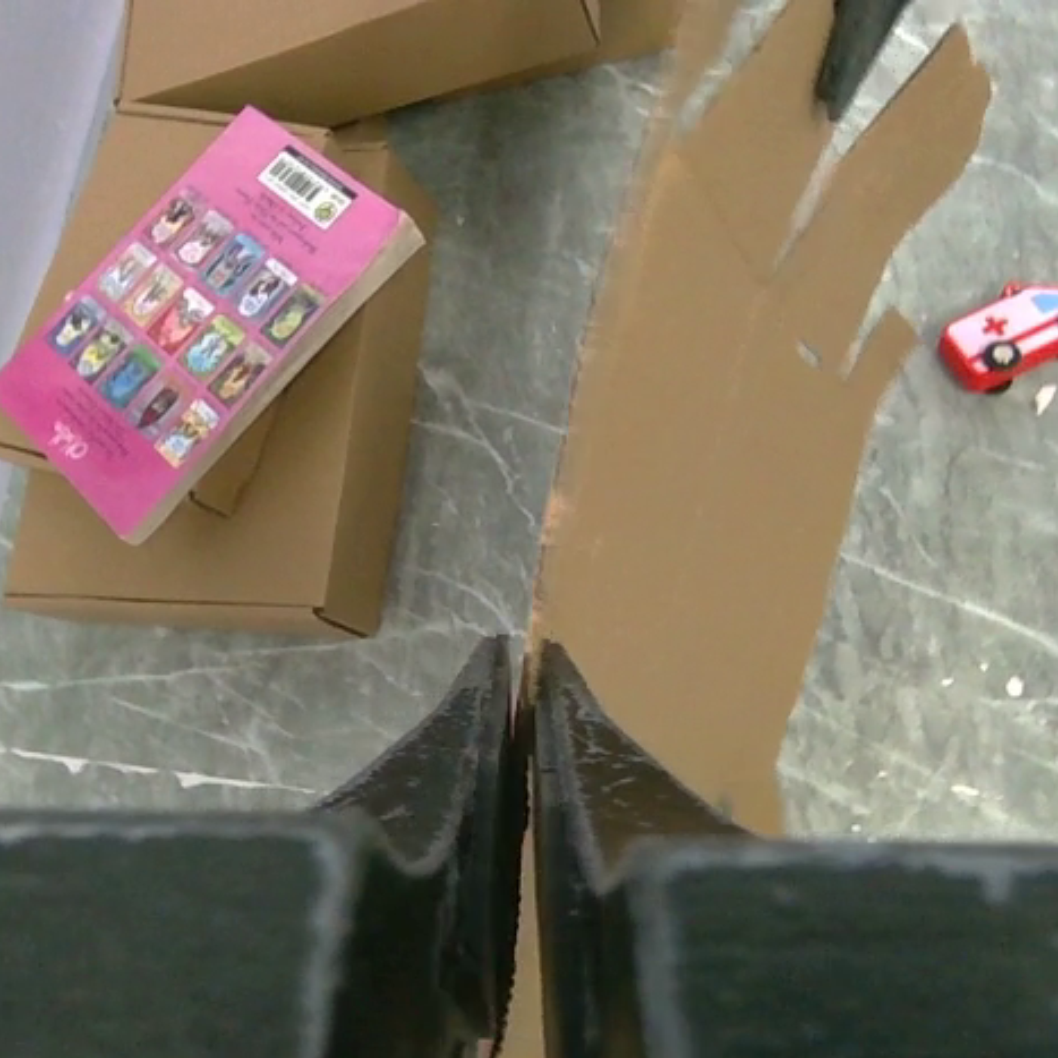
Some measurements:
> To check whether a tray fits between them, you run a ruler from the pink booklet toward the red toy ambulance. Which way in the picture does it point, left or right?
right
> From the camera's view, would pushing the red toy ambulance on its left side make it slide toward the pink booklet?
no
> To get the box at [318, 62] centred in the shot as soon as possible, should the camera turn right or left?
left
